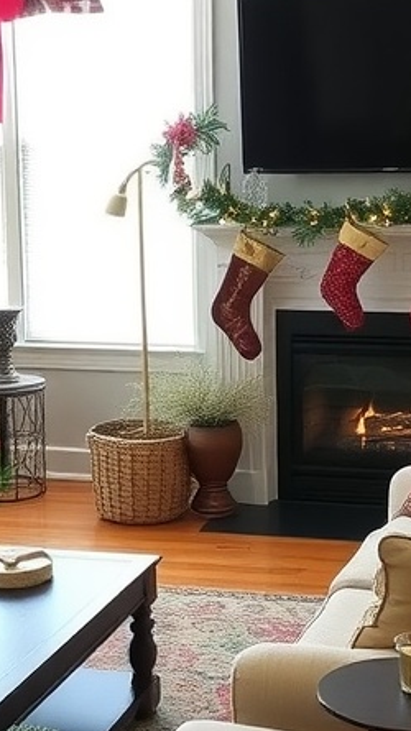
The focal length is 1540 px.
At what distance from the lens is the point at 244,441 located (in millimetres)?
6319

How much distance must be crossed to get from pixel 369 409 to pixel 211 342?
0.70m

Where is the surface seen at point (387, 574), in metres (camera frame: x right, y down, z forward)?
(0.34, 0.39, 2.94)

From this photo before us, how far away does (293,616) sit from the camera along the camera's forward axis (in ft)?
16.1

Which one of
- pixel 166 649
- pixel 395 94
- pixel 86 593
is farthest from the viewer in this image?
pixel 395 94

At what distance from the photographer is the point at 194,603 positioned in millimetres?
5059

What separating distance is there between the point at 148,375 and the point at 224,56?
1.34 meters

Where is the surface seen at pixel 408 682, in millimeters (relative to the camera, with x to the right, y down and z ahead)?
(337, 527, 2594)

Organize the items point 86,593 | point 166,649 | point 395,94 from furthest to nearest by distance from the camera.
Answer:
point 395,94
point 166,649
point 86,593

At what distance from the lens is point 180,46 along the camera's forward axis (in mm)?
6318

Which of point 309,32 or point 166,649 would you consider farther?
point 309,32

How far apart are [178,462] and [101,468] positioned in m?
0.31

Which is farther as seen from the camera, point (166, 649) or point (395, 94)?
point (395, 94)

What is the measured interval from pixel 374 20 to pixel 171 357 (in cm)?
163

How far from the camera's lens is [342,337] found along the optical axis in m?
6.19

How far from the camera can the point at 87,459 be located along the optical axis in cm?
671

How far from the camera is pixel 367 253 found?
582 cm

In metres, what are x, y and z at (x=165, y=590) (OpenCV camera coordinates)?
(-0.14, 0.76, 5.22)

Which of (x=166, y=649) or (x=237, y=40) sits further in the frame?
(x=237, y=40)

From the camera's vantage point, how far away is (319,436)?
6349 mm

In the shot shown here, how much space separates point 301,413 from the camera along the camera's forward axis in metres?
6.34

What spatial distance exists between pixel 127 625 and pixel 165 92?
245 cm

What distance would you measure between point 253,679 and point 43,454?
12.4ft
